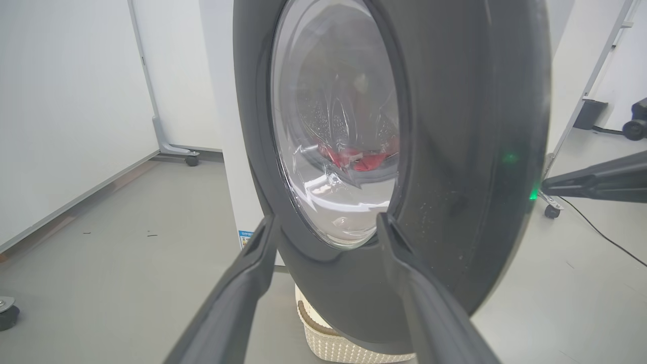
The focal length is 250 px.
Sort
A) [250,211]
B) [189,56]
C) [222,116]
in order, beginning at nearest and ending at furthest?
[222,116] → [250,211] → [189,56]

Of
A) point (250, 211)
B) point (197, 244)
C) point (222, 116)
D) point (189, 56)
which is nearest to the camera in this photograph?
point (222, 116)

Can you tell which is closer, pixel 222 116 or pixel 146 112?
pixel 222 116

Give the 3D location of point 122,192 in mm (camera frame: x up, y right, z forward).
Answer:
(-54, -662, 786)

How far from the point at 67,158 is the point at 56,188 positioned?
8.7 cm

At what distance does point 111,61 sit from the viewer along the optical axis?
69.9 centimetres

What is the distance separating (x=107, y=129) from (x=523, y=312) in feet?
4.072

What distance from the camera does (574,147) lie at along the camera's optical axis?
1405 millimetres

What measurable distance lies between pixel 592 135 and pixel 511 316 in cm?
189.8

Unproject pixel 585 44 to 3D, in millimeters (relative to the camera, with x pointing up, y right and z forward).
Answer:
(411, 815, 716)

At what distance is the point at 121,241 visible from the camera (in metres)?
0.624

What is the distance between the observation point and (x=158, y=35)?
29.69 inches

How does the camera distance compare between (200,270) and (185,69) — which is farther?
(185,69)

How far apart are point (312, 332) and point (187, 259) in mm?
387

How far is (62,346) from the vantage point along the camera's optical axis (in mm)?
405

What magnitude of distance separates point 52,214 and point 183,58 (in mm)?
584

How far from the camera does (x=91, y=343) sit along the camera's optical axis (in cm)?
42.1

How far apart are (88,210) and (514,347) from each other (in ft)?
3.744

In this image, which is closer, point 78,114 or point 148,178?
point 78,114

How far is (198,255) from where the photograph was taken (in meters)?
0.613

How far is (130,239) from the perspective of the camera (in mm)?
633

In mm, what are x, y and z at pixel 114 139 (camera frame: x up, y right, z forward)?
(118, -678, 770)

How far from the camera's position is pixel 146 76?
0.827m
